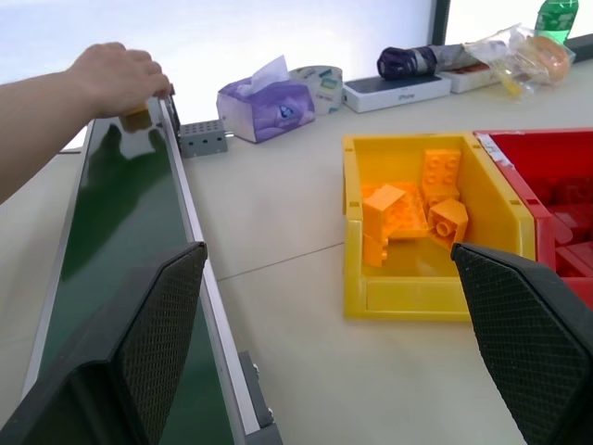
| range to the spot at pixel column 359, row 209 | 0.244 m |
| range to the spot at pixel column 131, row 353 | 0.061 m |
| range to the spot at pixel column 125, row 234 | 0.248 m |
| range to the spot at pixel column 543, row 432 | 0.065 m |
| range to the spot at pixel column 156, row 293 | 0.071 m |
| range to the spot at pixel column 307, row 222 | 0.358 m |
